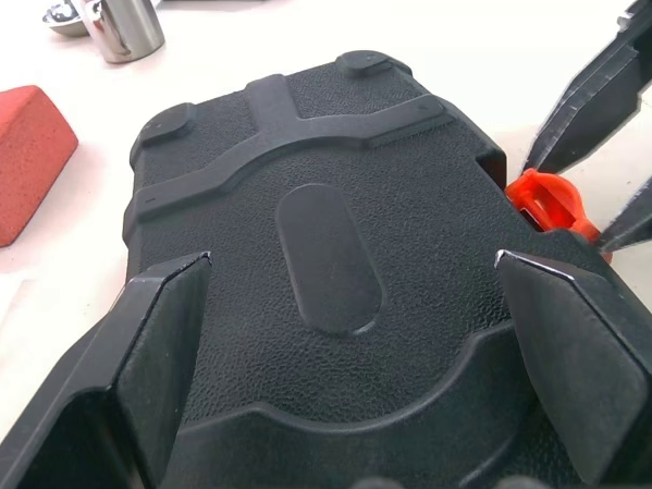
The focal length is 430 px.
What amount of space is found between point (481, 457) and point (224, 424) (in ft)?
0.175

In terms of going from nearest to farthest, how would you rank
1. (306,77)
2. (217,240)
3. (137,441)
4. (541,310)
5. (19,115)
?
1. (137,441)
2. (541,310)
3. (217,240)
4. (306,77)
5. (19,115)

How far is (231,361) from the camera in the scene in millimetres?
111

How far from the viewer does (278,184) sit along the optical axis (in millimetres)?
157

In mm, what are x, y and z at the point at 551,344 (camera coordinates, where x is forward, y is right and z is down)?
(79, 41, 18)

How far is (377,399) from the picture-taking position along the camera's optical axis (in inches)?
3.95

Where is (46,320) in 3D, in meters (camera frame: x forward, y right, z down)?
(0.205, -0.136, 0.037)

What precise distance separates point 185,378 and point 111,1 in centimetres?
44.2

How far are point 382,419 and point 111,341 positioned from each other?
0.058 meters

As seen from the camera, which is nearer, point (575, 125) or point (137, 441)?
point (137, 441)

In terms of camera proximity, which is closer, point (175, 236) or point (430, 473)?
point (430, 473)

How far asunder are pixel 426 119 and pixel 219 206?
0.084 metres

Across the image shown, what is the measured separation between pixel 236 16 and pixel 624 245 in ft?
1.465

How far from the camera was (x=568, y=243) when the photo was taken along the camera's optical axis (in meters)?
0.120

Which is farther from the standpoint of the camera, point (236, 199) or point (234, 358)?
point (236, 199)

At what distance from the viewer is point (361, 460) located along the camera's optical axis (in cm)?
8.7

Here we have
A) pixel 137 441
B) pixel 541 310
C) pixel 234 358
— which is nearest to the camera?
pixel 137 441

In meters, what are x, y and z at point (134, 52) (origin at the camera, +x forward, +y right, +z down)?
(0.425, -0.191, -0.192)

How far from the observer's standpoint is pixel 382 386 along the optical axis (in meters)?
0.102

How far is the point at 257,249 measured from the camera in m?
0.138

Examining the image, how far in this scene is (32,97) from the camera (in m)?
0.295

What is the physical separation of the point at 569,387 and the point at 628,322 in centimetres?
1.5

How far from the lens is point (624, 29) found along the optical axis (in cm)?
14.9
